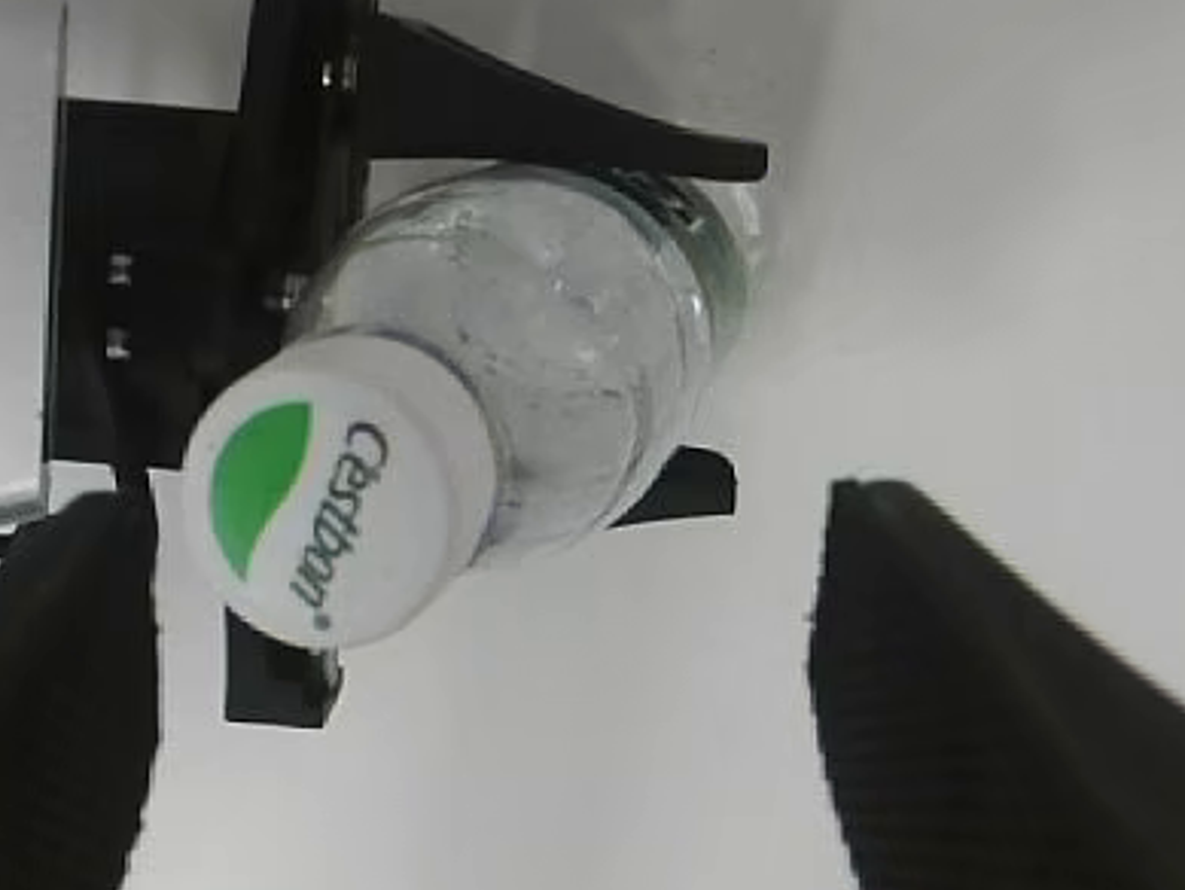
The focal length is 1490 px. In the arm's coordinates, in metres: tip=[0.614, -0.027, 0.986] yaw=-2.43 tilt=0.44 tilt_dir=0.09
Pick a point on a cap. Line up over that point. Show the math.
Cap: at (321, 510)
Spot straight below the gripper: (822, 240)
Offset right in the picture ~ -0.023 m
Offset up in the picture ~ 0.000 m
Picture right, in the arm's axes = (cos(yaw), sin(yaw)) = (cos(-2.43), sin(-2.43)) = (-0.757, -0.653)
Picture up, in the arm's axes = (-sin(yaw), cos(yaw)) = (0.653, -0.757)
Move = offset right * picture right + offset up * picture up = -0.023 * (-0.757, -0.653) + 0.000 * (0.653, -0.757) = (0.017, 0.015) m
New position = tip + move = (0.614, -0.027) + (0.017, 0.015) = (0.631, -0.012) m
Distance to move = sqrt(0.017**2 + 0.015**2) = 0.023 m
Lined up before the move (within 0.02 m)? 0.023 >= 0.02, so no
